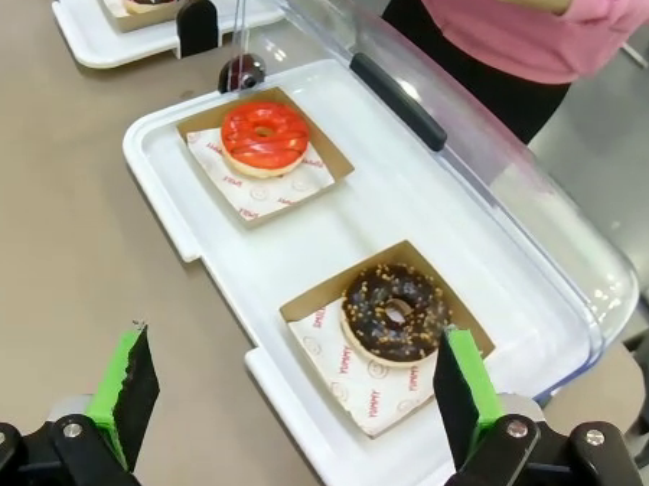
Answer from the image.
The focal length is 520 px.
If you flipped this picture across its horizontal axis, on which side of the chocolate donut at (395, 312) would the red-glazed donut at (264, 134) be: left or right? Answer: left
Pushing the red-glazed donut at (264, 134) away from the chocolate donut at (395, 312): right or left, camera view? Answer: left
